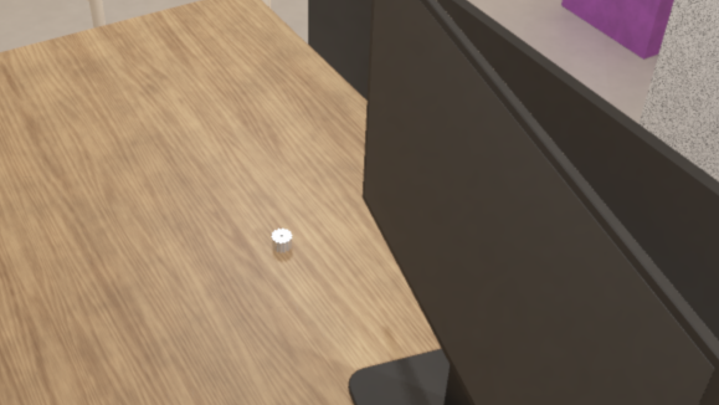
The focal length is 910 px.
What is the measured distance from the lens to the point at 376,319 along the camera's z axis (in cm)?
113.3

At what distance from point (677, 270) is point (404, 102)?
495 mm

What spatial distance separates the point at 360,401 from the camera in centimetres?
102.9

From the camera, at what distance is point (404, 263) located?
102.1cm

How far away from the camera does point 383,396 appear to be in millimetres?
1035

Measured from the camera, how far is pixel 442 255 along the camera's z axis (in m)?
0.898

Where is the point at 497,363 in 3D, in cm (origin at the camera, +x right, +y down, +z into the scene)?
(12.2, 14.3, 82.0)

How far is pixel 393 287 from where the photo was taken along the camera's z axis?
117.5cm

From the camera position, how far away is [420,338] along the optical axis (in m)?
1.114

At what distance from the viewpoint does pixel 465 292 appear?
33.89 inches

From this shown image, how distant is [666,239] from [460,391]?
0.401 metres

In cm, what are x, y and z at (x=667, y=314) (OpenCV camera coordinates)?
(18.3, 6.7, 55.2)
